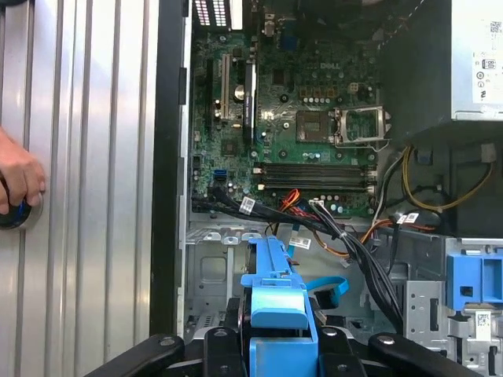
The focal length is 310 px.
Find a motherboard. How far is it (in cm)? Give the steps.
Pixel: (268, 94)
Opposite edges: (281, 197), (288, 27)
Size in pixels = sqrt((288 - 281)^2 + (197 - 27)^2) = 170 px
Physical size: about 21.7 cm
Depth = focal length * physical size / size in pixels = 310 * 21.7 / 170 = 39.6 cm
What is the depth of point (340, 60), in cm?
41.8
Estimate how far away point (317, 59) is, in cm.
41.8
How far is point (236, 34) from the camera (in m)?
0.42
